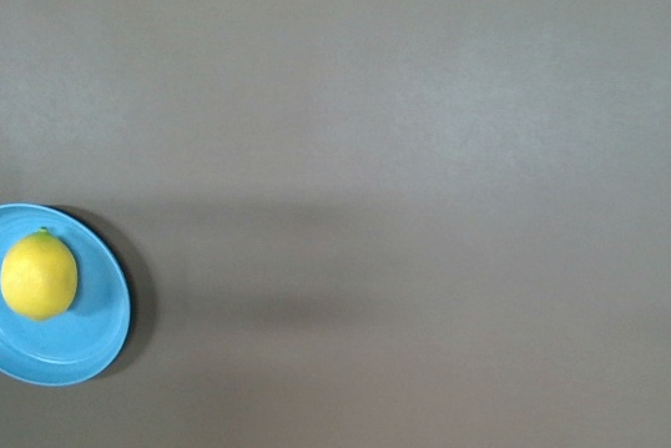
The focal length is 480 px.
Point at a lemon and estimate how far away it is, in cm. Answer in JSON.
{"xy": [39, 276], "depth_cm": 46.0}
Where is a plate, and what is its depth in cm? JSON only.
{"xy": [90, 341], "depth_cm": 52.3}
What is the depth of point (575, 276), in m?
0.491
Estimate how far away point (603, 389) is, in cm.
52.1
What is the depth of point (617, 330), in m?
0.503
